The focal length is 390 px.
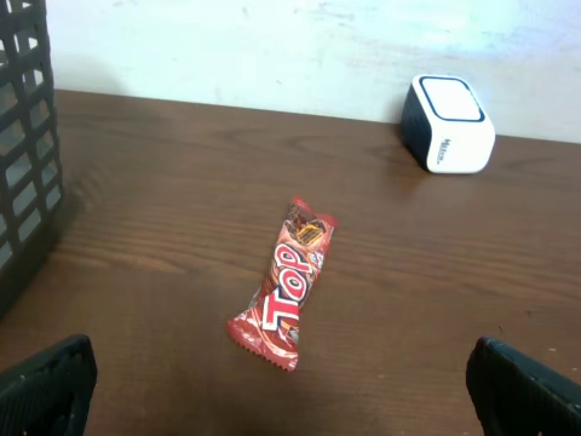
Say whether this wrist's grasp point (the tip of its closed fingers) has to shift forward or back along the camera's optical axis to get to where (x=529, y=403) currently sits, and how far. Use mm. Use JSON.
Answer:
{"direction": "back", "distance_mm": 21}

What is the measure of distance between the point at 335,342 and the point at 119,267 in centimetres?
18.2

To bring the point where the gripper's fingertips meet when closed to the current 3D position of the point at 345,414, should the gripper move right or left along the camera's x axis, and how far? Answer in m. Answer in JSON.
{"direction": "right", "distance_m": 0.038}

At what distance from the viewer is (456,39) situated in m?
0.546

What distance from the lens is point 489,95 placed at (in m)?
0.597

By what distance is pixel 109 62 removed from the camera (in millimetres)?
559

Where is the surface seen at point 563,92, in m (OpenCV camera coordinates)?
(0.408, -0.188, 0.596)

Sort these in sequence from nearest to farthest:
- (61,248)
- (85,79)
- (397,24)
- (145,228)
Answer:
(61,248) → (145,228) → (397,24) → (85,79)

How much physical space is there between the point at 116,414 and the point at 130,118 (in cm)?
40.8

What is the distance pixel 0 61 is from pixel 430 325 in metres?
0.336

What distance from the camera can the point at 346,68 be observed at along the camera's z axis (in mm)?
569

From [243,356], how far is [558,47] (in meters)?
0.598

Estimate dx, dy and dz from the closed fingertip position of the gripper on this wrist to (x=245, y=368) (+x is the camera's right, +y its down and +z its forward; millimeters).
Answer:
(-26, 66, 164)

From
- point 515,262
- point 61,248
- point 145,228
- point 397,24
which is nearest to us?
point 61,248

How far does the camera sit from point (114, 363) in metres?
0.249

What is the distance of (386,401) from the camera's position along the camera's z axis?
0.255 m

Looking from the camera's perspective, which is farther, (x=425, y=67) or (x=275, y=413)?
(x=425, y=67)

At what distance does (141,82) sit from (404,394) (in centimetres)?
53.9

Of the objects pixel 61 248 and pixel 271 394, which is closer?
pixel 271 394

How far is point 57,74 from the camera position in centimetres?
56.9

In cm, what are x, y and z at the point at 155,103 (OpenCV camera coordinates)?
(-20.0, -16.9, 57.5)

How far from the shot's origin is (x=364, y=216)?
16.30 inches

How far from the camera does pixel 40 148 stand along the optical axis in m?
0.267

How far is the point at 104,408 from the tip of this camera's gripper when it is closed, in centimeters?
18.6

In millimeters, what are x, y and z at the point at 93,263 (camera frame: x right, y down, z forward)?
(-161, 37, 315)

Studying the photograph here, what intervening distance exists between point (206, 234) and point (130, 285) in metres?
0.084

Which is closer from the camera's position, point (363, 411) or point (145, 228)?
point (363, 411)
